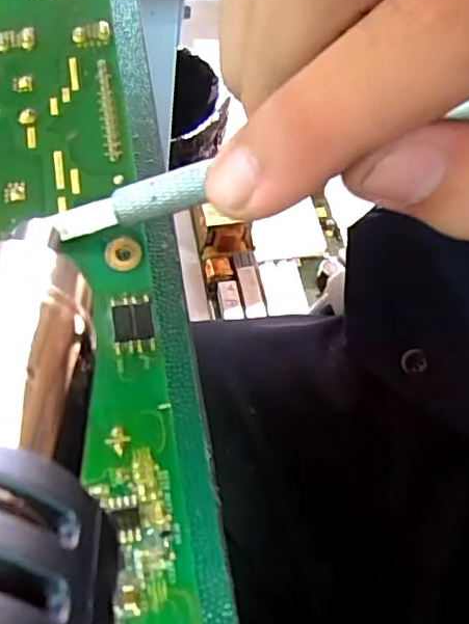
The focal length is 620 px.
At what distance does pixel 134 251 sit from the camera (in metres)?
0.125

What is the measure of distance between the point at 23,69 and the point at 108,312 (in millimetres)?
66

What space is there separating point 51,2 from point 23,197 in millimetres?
59

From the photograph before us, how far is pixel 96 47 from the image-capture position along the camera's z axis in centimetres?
14.4

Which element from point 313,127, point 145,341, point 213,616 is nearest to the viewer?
point 313,127

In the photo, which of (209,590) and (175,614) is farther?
(209,590)

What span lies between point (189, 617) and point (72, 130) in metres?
0.098

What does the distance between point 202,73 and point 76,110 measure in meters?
0.976

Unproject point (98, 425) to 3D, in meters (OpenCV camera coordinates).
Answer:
(-0.024, 0.020, 0.112)

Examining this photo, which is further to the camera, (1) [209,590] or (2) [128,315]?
(1) [209,590]

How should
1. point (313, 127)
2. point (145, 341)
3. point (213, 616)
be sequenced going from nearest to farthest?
point (313, 127) → point (145, 341) → point (213, 616)

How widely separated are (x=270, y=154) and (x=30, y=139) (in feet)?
0.204

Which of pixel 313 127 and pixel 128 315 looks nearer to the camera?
pixel 313 127

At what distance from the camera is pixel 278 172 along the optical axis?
3.94 inches

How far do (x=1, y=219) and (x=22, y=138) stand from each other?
0.069 ft

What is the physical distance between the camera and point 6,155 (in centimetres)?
13.1

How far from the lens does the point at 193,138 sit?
93.5cm

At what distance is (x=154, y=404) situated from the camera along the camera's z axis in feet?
0.377

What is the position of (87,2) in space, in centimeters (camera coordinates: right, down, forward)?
(-3.7, -7.9, 15.0)

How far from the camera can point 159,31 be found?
39.9 cm

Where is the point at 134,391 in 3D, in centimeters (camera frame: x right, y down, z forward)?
(-1.8, 1.4, 11.5)

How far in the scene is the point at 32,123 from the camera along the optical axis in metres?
0.135

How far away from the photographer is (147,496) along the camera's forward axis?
0.108 metres
